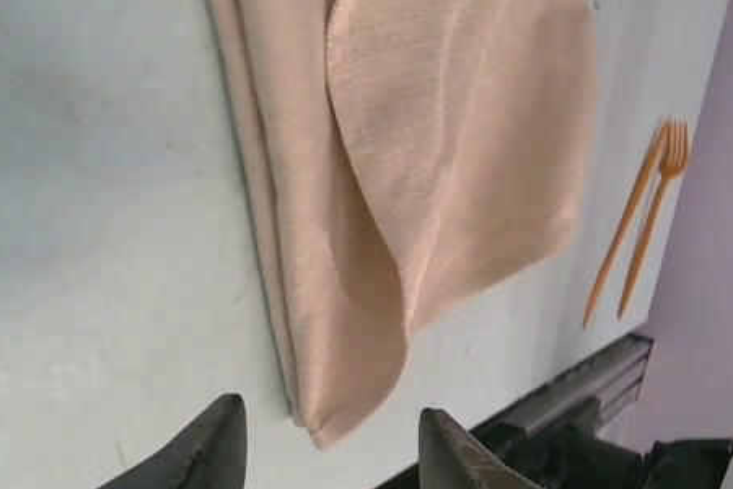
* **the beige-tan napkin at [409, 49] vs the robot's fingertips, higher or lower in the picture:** Higher.
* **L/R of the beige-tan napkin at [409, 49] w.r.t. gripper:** Right.
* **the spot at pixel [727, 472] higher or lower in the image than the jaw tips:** Lower.
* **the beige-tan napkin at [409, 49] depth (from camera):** 24.1 centimeters.
